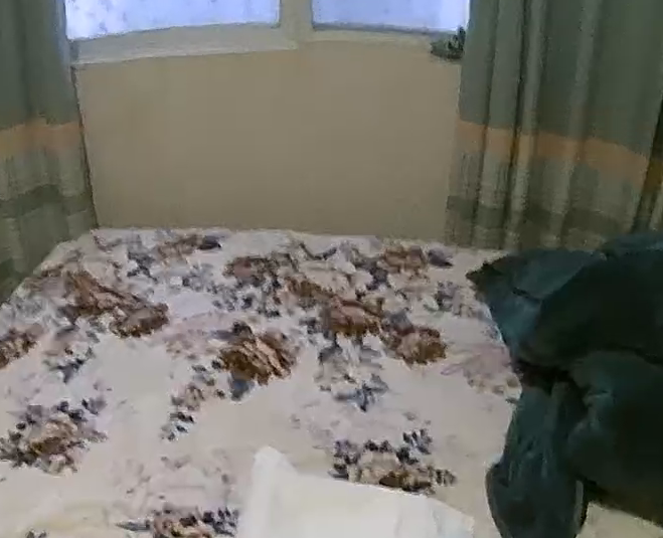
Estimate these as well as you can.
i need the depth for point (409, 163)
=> 1.79 m
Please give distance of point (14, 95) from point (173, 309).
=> 0.99 m
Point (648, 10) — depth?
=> 1.45 m
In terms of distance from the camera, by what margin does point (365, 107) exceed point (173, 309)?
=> 0.43 m
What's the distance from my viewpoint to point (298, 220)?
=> 1.89 m
